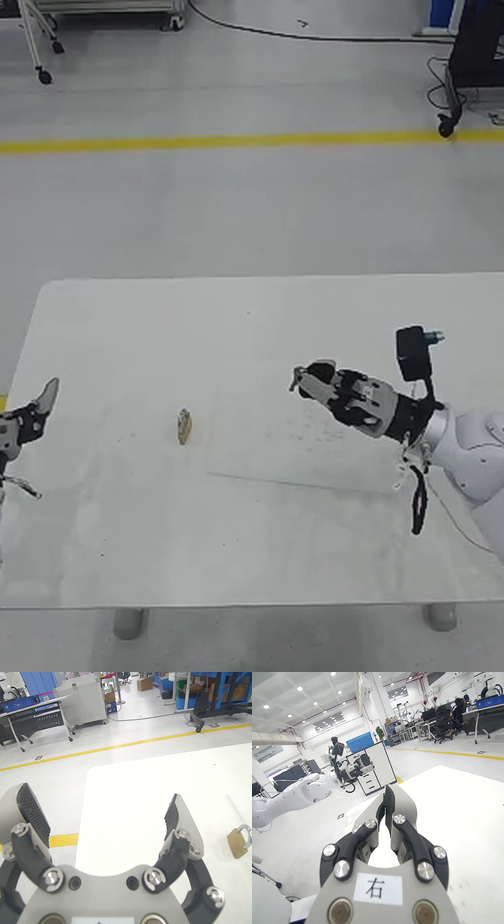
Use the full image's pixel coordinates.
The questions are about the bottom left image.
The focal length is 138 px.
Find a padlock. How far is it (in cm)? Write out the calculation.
Location: (239, 841)
Edge pixels: (235, 828), (247, 851)
Size in the image = sqrt((247 - 235)^2 + (851 - 828)^2) = 26 px
True size: about 4.2 cm
Depth = focal length * true size / size in the image = 138 * 4.2 / 26 = 22.3 cm
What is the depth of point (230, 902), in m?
0.192
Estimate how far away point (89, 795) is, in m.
0.432
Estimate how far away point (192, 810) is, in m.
0.321
